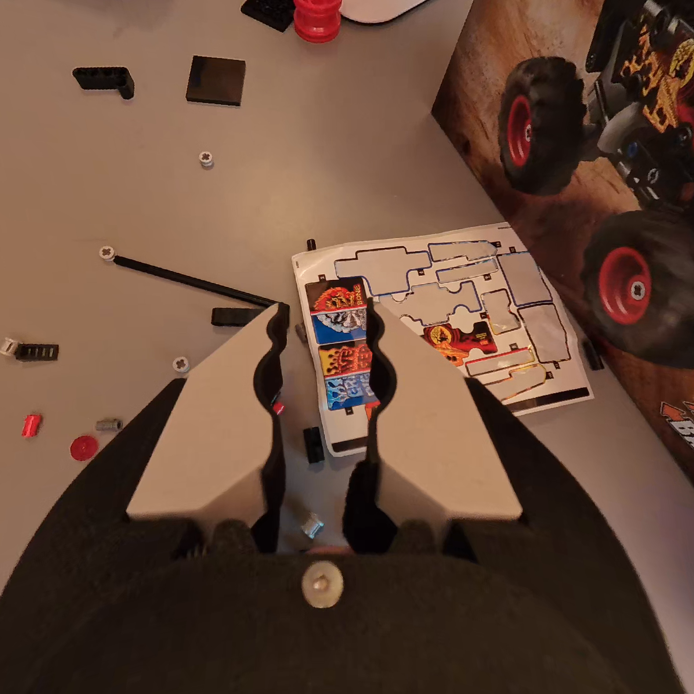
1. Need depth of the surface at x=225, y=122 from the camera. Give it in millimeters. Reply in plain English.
From the viewpoint of this photo, the surface at x=225, y=122 is 206 mm away.
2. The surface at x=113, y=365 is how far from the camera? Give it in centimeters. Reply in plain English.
The camera sees the surface at x=113, y=365 at a depth of 17.0 cm.
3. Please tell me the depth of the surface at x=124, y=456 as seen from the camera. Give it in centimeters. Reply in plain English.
The surface at x=124, y=456 lies at roughly 6.9 cm from the camera.
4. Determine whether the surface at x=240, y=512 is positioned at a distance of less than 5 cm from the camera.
no
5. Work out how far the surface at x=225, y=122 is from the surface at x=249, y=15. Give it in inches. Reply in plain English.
Measured point to point, the surface at x=225, y=122 and the surface at x=249, y=15 are 3.4 in apart.
